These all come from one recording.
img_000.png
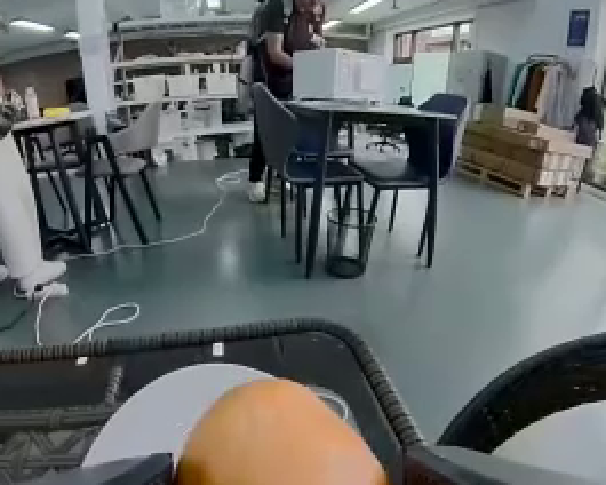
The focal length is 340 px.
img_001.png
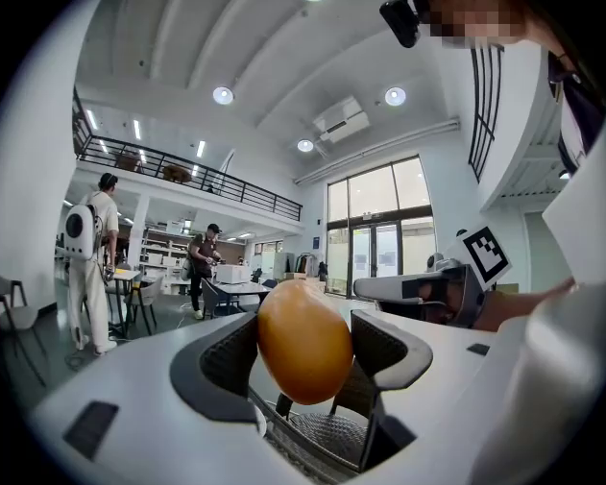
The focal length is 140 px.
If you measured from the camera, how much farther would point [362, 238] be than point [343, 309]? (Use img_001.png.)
1.1 m.
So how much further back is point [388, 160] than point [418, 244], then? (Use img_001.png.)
0.6 m.
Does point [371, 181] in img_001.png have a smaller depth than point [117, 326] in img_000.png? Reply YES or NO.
NO.
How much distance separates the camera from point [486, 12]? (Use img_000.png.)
4.3 m.
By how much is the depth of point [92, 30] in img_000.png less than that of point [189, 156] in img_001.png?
1.8 m.
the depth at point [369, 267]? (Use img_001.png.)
3.9 m.
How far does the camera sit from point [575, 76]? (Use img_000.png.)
3.1 m.
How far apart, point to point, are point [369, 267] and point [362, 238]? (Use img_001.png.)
0.9 m.
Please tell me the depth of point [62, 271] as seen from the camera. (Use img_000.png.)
1.5 m.
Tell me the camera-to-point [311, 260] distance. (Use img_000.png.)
1.5 m.
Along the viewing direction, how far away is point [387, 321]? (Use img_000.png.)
1.3 m.
